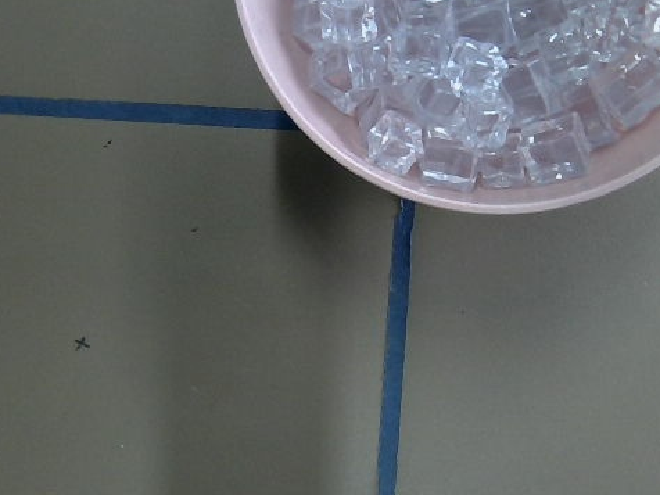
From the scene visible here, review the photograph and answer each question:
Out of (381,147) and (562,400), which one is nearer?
(381,147)

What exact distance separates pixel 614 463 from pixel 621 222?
0.12m

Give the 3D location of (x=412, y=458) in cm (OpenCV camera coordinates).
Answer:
(4.3, 11.1, 33.4)

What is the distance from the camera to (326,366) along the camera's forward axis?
33.9 centimetres

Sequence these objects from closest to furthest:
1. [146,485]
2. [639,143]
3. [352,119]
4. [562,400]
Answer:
[639,143], [352,119], [562,400], [146,485]

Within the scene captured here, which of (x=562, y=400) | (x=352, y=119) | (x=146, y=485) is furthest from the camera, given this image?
(x=146, y=485)

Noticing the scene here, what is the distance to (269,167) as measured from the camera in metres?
0.34

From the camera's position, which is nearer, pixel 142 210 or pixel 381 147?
pixel 381 147

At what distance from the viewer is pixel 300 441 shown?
1.117ft

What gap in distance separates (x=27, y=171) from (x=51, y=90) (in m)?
0.05

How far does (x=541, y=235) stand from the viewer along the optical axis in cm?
32.7

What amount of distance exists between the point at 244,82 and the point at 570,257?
195mm

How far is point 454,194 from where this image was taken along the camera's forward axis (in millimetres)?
258

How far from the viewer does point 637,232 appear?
32.1cm

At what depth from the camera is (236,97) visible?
346 millimetres

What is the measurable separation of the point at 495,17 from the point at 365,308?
15.6cm

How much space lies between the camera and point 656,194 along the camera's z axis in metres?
0.32

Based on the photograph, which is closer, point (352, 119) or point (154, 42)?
point (352, 119)

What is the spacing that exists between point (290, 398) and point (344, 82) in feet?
0.55

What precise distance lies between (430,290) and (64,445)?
0.21m

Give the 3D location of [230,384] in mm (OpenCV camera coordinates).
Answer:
(-53, 73, 345)

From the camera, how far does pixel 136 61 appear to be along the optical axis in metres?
0.35

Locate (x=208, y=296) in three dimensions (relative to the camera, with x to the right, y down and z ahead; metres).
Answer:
(-0.065, 0.026, 0.347)
